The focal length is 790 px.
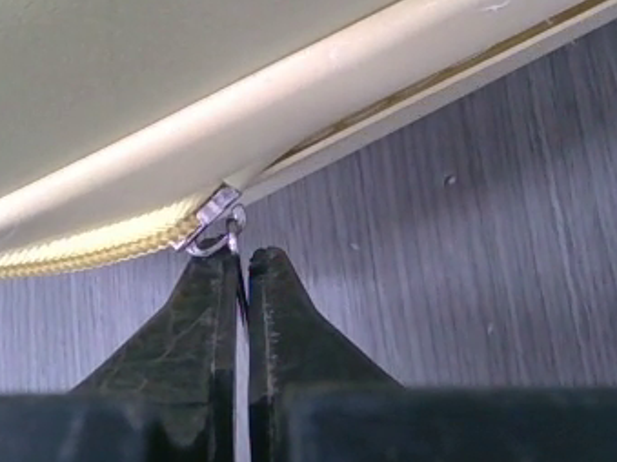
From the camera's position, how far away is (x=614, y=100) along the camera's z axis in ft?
0.751

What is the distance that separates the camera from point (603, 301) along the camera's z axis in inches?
8.84

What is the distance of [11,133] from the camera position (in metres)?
0.099

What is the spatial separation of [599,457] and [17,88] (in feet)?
0.255

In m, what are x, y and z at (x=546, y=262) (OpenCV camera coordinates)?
(0.067, 0.009, 0.229)

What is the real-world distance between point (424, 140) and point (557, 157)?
3.8 centimetres

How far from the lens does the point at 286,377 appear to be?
0.085 meters

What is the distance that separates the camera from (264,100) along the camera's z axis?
0.109m

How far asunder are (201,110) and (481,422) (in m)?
0.081

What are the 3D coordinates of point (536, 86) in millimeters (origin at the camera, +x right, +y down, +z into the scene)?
(67, -43, 234)

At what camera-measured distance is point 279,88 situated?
0.108m

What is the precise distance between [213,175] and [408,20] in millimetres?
37

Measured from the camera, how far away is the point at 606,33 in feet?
0.758

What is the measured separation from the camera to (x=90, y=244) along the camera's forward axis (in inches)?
4.87

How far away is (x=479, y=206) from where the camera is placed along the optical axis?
9.21 inches

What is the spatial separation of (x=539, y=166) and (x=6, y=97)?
0.174 metres

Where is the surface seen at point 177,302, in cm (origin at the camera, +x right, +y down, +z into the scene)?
(-1.9, 1.0, 11.1)
